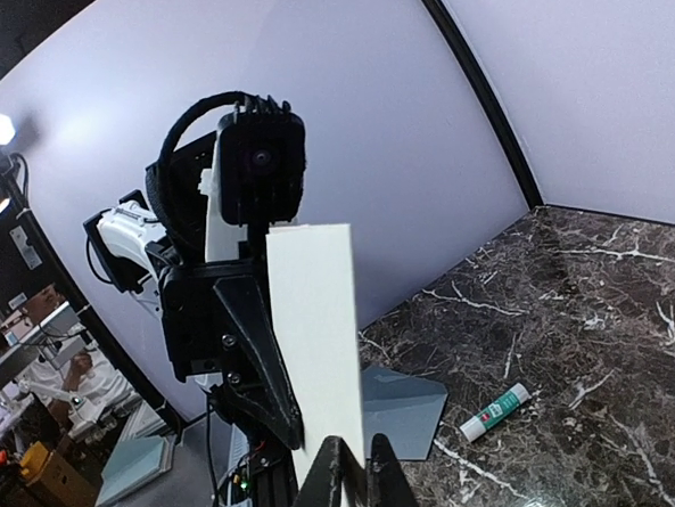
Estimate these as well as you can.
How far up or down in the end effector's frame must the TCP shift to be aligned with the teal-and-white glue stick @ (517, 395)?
down: 9 in
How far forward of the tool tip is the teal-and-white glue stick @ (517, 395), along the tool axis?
9 in
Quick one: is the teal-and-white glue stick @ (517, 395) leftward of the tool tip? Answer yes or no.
no
